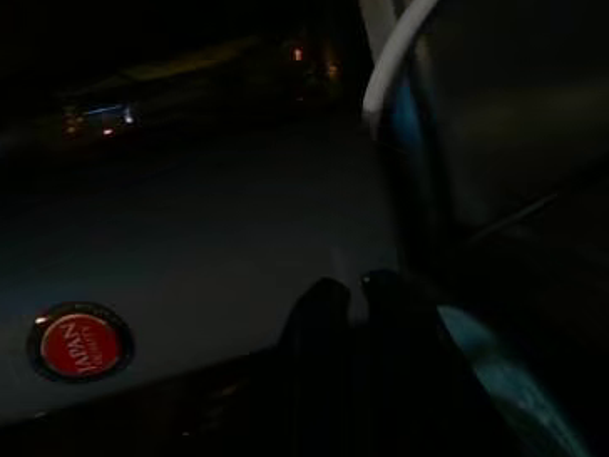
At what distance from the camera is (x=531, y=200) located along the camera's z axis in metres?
0.31

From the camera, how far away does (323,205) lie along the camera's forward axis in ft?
1.07

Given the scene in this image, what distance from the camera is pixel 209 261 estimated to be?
31.8 centimetres

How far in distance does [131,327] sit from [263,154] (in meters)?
0.10

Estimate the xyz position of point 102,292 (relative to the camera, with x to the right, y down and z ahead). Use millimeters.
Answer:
(-93, 29, 312)

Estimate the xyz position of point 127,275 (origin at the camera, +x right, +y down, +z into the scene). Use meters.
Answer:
(-0.082, 0.021, 0.313)

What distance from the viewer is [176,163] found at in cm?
33.8

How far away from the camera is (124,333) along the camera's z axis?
0.32m

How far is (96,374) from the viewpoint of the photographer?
325 millimetres

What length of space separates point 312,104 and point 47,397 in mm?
207

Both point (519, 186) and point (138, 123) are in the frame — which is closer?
point (519, 186)

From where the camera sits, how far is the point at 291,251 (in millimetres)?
324

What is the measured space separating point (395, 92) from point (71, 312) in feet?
0.65

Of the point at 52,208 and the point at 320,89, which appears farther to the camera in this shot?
the point at 320,89

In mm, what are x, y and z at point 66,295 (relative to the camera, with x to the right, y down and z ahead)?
(-109, 30, 310)

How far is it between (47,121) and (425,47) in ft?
0.69

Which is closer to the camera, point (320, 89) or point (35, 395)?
point (35, 395)

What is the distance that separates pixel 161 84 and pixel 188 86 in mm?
15

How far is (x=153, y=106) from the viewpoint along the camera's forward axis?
0.38 metres

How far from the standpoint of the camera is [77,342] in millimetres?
315

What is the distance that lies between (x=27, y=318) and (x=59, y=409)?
0.06 m
